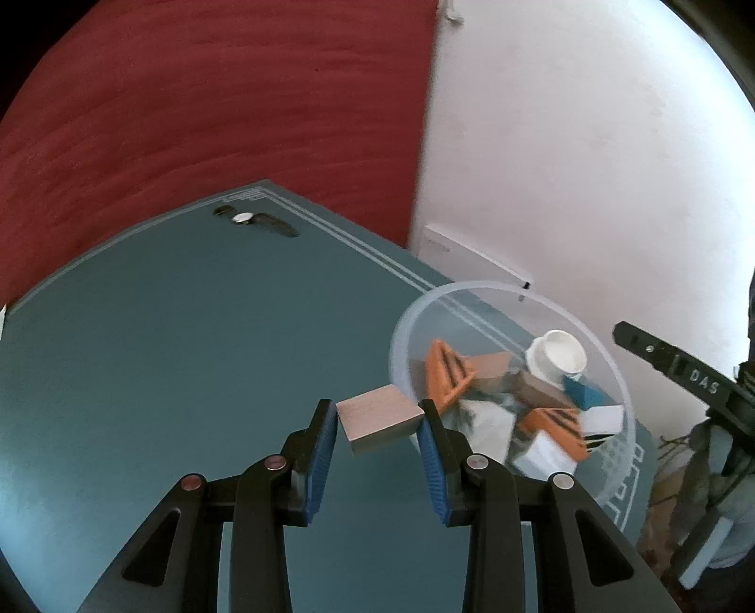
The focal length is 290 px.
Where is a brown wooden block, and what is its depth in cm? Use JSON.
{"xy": [381, 416], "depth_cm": 11.0}
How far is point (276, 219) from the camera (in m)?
0.357
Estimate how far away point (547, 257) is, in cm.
68.4
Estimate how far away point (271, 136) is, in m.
0.461
